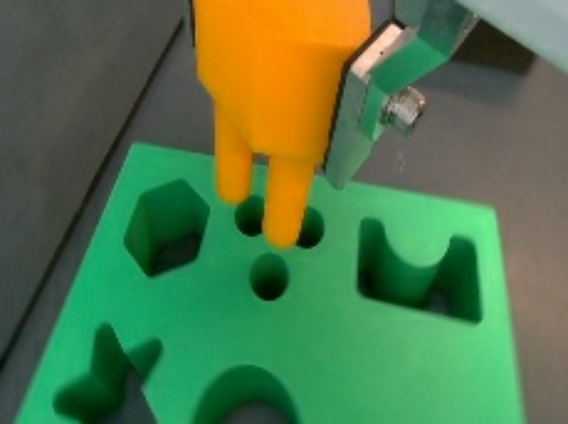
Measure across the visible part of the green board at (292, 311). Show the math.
Actual span ≈ 23.3 cm
Opposite edges: (62, 311), (507, 311)
Span in the image = 507 - 62 = 445 px
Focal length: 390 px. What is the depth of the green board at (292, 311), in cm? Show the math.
Distance from the camera = focal length * actual span / span in the image = 390 * 23.3 / 445 = 20.4 cm
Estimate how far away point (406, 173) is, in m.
0.29
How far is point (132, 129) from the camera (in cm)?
34.6
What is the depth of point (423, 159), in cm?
30.0
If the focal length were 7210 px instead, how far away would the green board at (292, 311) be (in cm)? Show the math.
Distance from the camera = focal length * actual span / span in the image = 7210 * 23.3 / 445 = 377.5 cm
